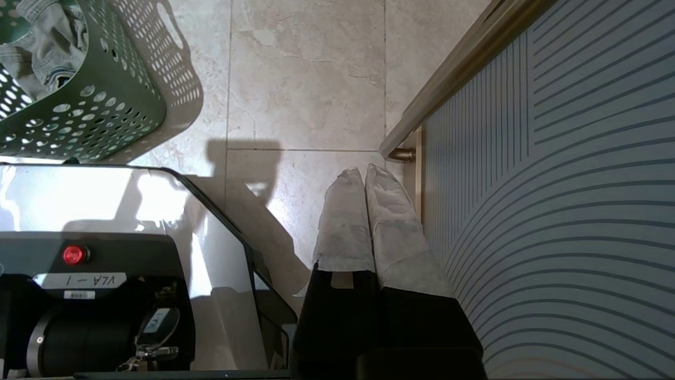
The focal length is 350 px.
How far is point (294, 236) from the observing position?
71.8cm

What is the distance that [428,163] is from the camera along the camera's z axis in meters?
0.606

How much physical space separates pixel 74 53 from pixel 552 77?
2.580ft

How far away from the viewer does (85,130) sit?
53.7cm

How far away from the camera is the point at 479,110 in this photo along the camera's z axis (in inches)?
16.02

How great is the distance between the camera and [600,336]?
227 mm

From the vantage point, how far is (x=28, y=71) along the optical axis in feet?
2.147

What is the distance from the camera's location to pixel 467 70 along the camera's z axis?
276mm

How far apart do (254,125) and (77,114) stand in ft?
1.021

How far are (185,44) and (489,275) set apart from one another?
2.363 feet

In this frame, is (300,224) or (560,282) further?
(300,224)

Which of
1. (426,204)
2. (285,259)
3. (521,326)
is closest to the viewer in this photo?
(521,326)

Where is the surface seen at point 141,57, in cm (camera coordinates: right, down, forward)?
(-41.3, -27.9, 72.7)

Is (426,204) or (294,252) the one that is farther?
(294,252)

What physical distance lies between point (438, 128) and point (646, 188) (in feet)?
1.203

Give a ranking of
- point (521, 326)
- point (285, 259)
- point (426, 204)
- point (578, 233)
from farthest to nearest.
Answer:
point (285, 259) > point (426, 204) > point (521, 326) > point (578, 233)

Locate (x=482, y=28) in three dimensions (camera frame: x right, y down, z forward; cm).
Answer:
(9.8, -11.0, 23.8)

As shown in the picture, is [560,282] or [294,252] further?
[294,252]

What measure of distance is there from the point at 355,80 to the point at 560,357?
2.013 ft

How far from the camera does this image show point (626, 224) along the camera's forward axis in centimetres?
21.0

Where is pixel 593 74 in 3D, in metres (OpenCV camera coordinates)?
(0.173, -0.078, 0.236)

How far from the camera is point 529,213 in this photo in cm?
30.7

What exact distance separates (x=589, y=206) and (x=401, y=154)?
431mm
